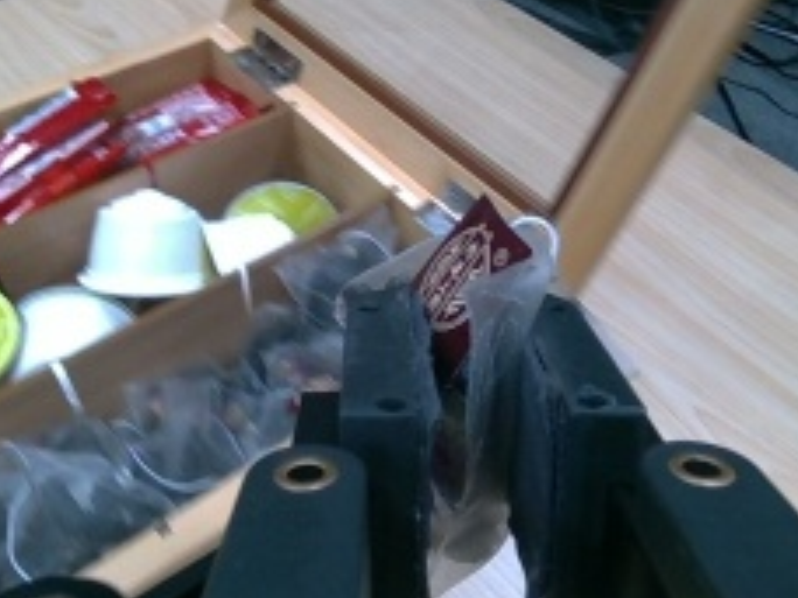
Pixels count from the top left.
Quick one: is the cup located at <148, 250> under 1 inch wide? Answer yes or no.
no
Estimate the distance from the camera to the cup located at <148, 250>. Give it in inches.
11.0
